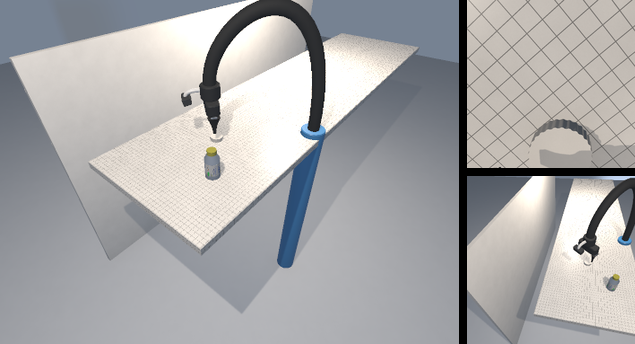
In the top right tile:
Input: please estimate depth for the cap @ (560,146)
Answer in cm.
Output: around 14.9cm
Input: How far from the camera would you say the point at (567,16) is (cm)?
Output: around 13.9cm
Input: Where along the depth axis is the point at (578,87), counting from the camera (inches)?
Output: around 5.9in
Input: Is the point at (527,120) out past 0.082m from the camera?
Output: yes
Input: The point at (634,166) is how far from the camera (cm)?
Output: around 16.3cm
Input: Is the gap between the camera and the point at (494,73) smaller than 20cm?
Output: yes
